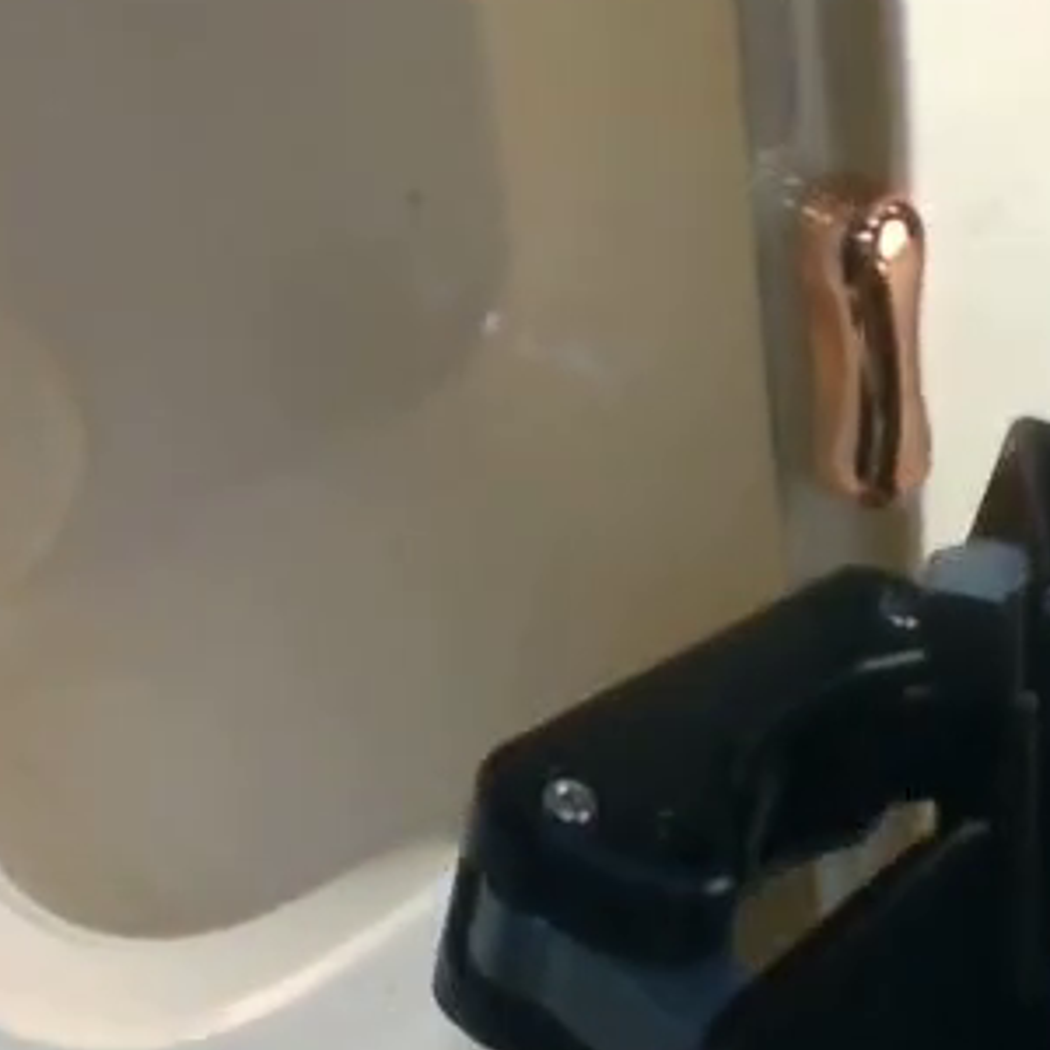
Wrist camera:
The width of the copper handle at (855, 229) is 1.4 cm.
The longest visible dimension of the copper handle at (855, 229) is 4.3 cm.
